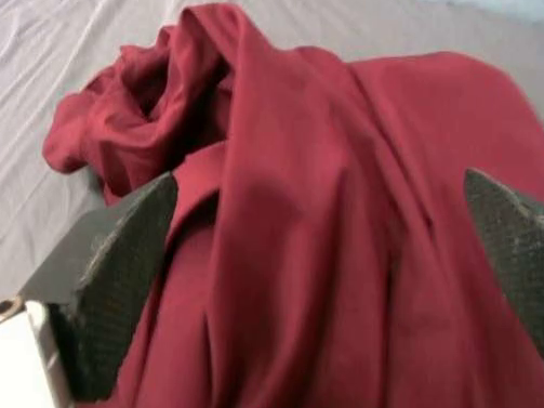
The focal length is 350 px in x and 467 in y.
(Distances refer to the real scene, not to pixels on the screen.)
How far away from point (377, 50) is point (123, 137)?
256 mm

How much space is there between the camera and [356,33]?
0.37m

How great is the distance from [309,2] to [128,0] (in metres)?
0.23

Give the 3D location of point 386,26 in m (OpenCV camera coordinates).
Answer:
(0.126, -0.146, 0.372)

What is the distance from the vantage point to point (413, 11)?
382 mm

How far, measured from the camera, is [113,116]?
0.25m

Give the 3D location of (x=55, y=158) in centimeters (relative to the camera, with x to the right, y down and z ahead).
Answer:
(-16.7, -2.6, 27.7)

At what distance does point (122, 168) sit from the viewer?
24.7 cm

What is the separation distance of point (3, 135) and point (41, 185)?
81mm

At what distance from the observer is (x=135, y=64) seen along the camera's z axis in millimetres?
272

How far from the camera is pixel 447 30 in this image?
36.2cm

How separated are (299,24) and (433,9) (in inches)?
6.03

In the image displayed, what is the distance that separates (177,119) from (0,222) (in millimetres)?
215

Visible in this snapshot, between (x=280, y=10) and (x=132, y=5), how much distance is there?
0.622 ft

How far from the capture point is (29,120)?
37.7cm

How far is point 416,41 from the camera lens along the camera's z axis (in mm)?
357

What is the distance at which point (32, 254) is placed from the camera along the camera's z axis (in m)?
0.31

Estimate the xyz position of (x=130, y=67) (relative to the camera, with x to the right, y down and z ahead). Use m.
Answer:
(-0.108, -0.078, 0.271)
